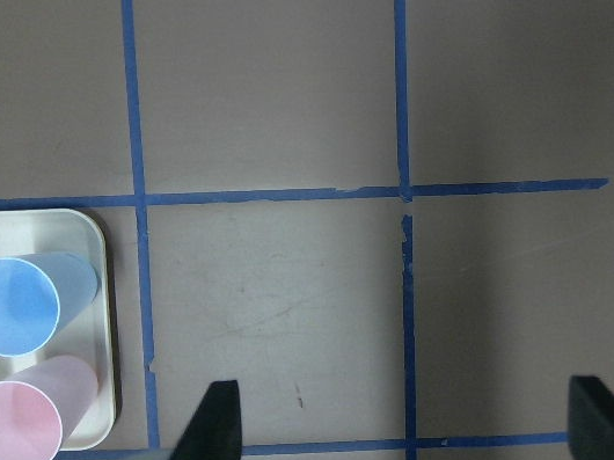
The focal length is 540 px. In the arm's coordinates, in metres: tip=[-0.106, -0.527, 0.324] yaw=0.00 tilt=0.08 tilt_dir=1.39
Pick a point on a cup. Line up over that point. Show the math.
Cup: pixel (38, 292)
Where the gripper would land: (371, 246)
Gap right in the picture ≈ -0.295 m
Gap up in the picture ≈ -0.033 m
Picture right, in the arm's axes = (cos(yaw), sin(yaw)) = (cos(0.00), sin(0.00)) = (1.000, 0.000)
Picture up, in the arm's axes = (-sin(yaw), cos(yaw)) = (0.000, 1.000)
Move = gap right · picture right + gap up · picture up = -0.295 · (1.000, 0.000) + (-0.033) · (0.000, 1.000) = (-0.295, -0.033) m
Goal = tip + move = (-0.106, -0.527) + (-0.295, -0.033) = (-0.401, -0.560) m
Distance to move = √((-0.295)² + (-0.033)²) = 0.297 m
Lined up before moving (within 0.02 m)? 0.297 ≥ 0.02, so no
